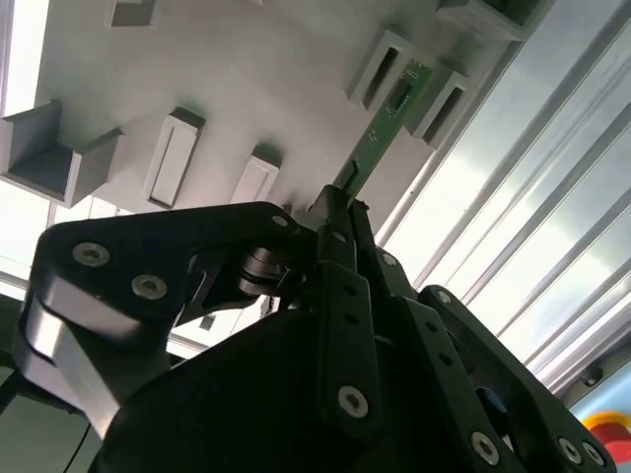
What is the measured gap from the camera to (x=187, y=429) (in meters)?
0.058

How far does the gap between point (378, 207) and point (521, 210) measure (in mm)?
90

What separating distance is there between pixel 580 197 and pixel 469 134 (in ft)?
0.275

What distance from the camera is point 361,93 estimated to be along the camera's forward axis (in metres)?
0.191

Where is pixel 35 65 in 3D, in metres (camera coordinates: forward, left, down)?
(0.209, 0.150, -0.091)

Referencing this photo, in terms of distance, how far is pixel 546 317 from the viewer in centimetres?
28.4

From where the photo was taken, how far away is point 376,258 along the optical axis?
0.416 ft

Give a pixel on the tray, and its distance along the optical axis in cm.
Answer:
(247, 80), 20.2 cm

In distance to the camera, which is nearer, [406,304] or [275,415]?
[275,415]

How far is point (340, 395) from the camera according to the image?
65 millimetres

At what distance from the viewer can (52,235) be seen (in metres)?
0.075

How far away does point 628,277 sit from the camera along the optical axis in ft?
0.867

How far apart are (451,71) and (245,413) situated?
173 millimetres

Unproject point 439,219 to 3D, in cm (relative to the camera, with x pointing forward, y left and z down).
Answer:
(24.8, -7.9, -0.9)

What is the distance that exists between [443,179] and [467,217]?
0.032 m

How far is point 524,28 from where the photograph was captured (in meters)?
0.156

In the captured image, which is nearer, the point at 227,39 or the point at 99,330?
the point at 99,330

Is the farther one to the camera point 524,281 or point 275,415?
point 524,281
